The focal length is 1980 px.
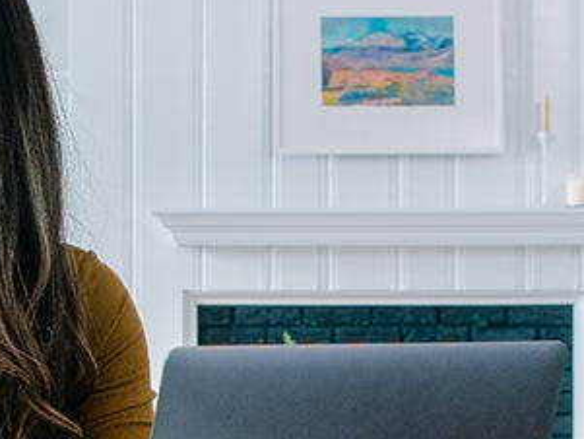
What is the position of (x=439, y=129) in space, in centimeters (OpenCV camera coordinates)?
(45, -28, 624)

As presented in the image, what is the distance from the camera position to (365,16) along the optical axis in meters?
6.25

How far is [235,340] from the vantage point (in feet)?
20.0

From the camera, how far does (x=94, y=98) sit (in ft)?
20.2

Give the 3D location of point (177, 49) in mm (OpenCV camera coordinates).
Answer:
(-362, -529, 6190)

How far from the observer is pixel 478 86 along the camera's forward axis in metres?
6.25

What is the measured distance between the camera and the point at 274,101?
6208mm

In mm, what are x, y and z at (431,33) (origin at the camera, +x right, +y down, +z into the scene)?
(423, -573, 6253)

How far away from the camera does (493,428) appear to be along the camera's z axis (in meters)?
1.19

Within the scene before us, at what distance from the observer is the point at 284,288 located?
6136 mm

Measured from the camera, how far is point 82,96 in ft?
20.2

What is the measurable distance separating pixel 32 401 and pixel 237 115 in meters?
4.58

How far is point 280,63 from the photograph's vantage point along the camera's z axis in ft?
20.3
